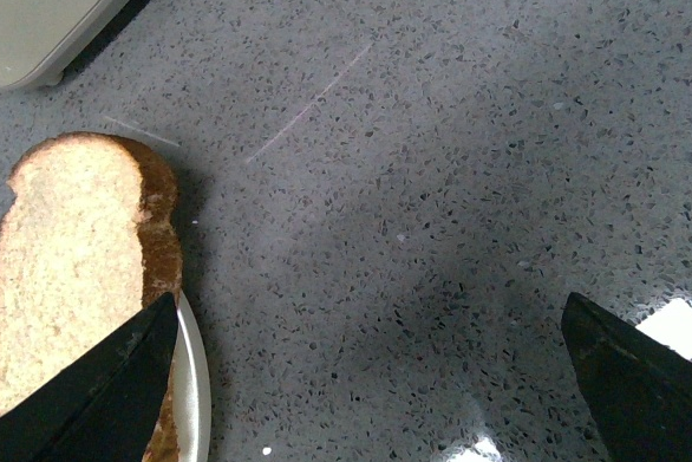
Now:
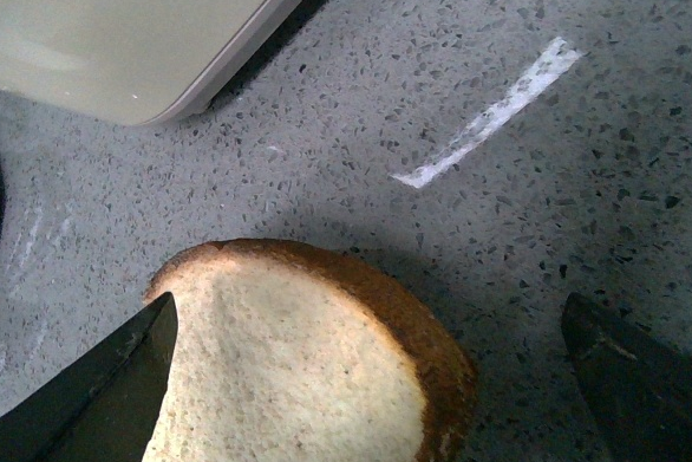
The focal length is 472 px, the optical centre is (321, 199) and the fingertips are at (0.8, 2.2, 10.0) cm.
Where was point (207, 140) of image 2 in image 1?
[59, 102]
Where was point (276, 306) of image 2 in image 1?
[83, 162]
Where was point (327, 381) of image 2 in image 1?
[107, 191]
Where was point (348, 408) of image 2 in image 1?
[115, 200]
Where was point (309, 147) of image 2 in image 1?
[123, 101]
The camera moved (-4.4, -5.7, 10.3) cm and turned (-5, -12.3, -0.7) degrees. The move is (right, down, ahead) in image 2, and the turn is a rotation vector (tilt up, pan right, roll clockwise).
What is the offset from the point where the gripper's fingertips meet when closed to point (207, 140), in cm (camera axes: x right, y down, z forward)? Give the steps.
In image 1: (59, 102)
Lens distortion: small
Corrected for the turn = (59, 102) rotated by (5, 12.3, 0.7) degrees = (177, 66)
Shift in y = 66 − 140 = -74 px
Pixels from centre = 66 − 199 = -133 px
Depth = (focal length × move down − pixels from centre × move ahead) ÷ shift = (472 × (-5.7) − (-133) × 10.3) ÷ (-74) = (-2690.4 − (-1369.9)) ÷ (-74) = -1320.5 ÷ (-74) = 17.8 cm
Right of the camera = (x − centre x) × depth ÷ focal length = (207 − 321) × 17.8 ÷ 472 = -4.3 cm
Down from the camera = (y − centre y) × depth ÷ focal length = (140 − 199) × 17.8 ÷ 472 = -2.2 cm
Offset = (right, down, depth) − fingertips = (-4.3, -2.2, 17.8) − (0.8, 2.2, 10.0) = (-5.1, -4.4, 7.8) cm
Between the fingers? no
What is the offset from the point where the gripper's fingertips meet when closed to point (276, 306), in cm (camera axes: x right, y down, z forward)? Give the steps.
In image 1: (83, 162)
Lens distortion: small
Corrected for the turn = (83, 162) rotated by (5, 12.3, 0.7) degrees = (198, 122)
Shift in y = 122 − 306 = -184 px
Pixels from centre = 122 − 199 = -77 px
Depth = (focal length × move down − pixels from centre × move ahead) ÷ shift = (472 × (-5.7) − (-77) × 10.3) ÷ (-184) = (-2690.4 − (-793.1)) ÷ (-184) = -1897.3 ÷ (-184) = 10.3 cm
Right of the camera = (x − centre x) × depth ÷ focal length = (276 − 321) × 10.3 ÷ 472 = -1.0 cm
Down from the camera = (y − centre y) × depth ÷ focal length = (306 − 199) × 10.3 ÷ 472 = 2.3 cm
Offset = (right, down, depth) − fingertips = (-1.0, 2.3, 10.3) − (0.8, 2.2, 10.0) = (-1.8, 0.1, 0.3) cm
Between the fingers? yes
